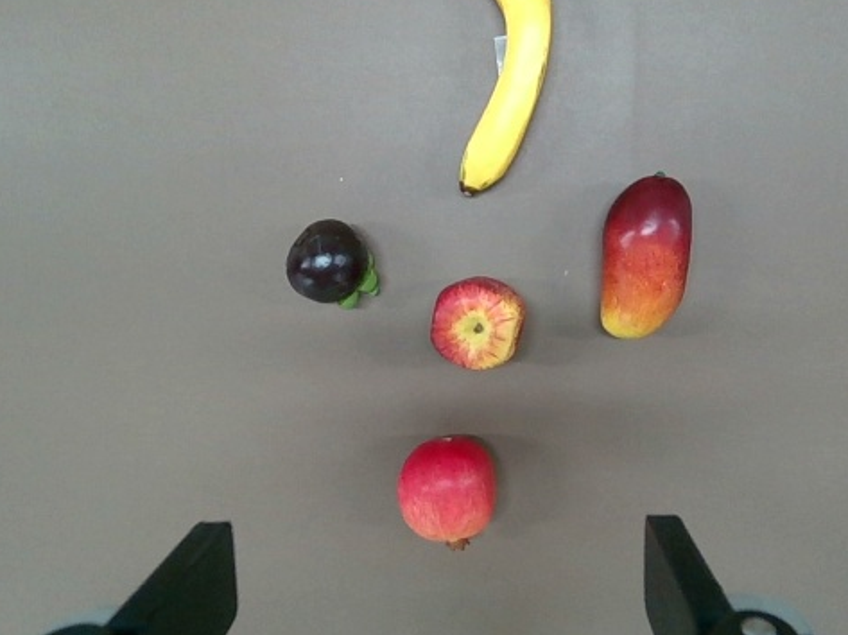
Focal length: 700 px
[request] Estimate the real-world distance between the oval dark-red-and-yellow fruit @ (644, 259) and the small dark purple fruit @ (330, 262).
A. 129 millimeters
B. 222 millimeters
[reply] B.
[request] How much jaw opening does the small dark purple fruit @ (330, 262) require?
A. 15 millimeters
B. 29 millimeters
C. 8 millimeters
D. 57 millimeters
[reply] D.
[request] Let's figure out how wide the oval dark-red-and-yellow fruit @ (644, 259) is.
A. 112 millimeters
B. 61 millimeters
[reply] B.
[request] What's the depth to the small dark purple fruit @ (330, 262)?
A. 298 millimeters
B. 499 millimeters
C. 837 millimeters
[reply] B.
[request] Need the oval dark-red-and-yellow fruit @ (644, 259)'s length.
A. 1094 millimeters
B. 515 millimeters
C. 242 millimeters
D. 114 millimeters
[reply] D.
